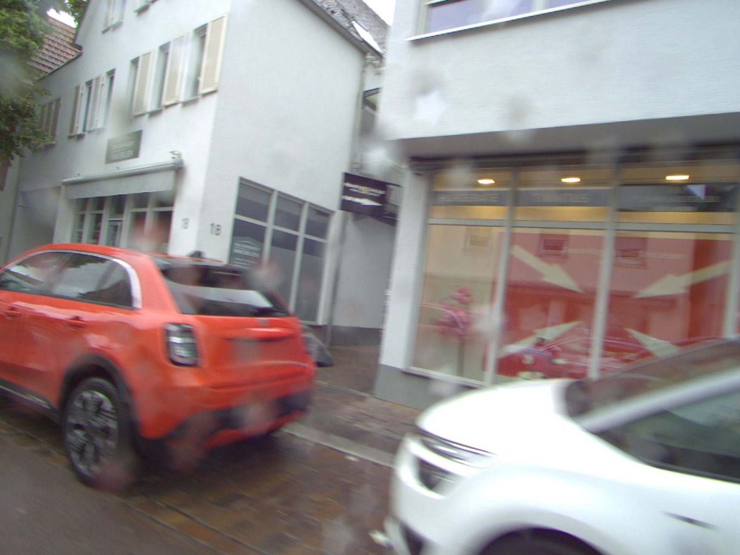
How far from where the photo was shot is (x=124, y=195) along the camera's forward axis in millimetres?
9873

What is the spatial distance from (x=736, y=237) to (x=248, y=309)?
189 inches

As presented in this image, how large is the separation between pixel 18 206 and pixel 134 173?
29.9ft

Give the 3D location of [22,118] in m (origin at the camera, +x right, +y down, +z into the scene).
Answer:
(-8.71, -3.83, 11.44)

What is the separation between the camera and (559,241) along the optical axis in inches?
251

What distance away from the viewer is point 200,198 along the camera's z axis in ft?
27.5

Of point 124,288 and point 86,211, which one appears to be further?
point 86,211

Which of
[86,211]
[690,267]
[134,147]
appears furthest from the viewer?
[86,211]

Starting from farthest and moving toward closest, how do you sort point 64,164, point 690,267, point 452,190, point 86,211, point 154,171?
point 64,164 → point 86,211 → point 154,171 → point 452,190 → point 690,267

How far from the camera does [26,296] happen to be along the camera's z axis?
377 cm

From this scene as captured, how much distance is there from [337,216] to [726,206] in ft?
25.7

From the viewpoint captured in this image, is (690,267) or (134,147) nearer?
(690,267)

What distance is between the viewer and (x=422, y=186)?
644cm

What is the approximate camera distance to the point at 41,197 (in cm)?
1567

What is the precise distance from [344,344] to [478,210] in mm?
5793

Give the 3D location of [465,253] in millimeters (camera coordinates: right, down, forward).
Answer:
(1440, -353, 6956)

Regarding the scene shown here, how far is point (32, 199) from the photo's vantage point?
15603mm

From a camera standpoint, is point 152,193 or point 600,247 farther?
point 152,193

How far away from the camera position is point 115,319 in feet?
9.83

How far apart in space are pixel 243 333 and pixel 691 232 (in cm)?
464

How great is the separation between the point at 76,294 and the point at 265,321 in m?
1.52

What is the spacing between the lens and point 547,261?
6.45m

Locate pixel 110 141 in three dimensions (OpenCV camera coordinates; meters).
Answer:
(-6.32, -3.18, 11.12)
